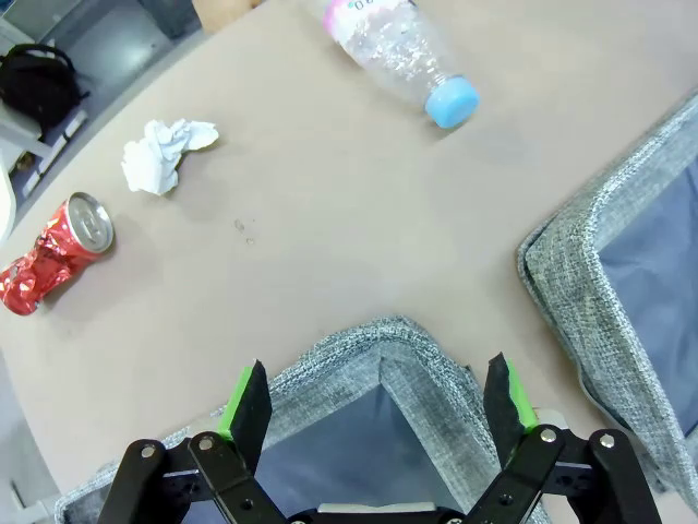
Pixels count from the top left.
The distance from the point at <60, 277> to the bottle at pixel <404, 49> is 30.8 centimeters.
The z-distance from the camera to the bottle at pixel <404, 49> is 21.7 centimeters.
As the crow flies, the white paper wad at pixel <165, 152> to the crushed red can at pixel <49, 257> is 12.3 centimeters.
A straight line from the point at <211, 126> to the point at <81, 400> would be 25.4 centimeters long.
